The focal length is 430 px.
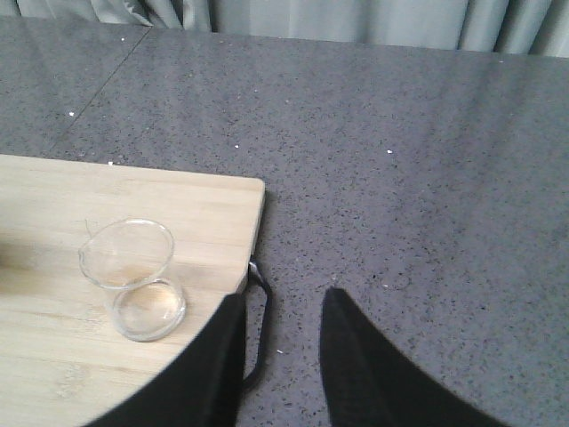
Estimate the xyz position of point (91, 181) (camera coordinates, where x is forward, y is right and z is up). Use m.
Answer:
(0.366, -0.164, 0.018)

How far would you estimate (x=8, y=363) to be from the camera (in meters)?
0.25

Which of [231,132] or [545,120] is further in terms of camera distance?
[545,120]

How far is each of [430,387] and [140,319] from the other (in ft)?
0.77

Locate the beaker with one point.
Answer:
(133, 276)

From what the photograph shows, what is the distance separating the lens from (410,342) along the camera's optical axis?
0.29m

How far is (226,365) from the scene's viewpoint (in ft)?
0.27

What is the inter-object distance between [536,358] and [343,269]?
13.6 centimetres

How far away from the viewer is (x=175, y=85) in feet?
1.69

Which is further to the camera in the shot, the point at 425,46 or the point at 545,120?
the point at 425,46

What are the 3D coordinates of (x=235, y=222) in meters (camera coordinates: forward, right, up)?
(0.336, -0.041, -0.015)

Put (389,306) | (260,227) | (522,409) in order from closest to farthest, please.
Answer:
(522,409) → (389,306) → (260,227)

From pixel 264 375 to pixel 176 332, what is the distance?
60 mm

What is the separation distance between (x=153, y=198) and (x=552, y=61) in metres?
0.54

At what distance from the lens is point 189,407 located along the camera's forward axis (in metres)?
0.07

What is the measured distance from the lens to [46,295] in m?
0.29

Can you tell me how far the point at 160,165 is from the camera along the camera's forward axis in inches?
16.19

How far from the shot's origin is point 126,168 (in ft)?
1.24
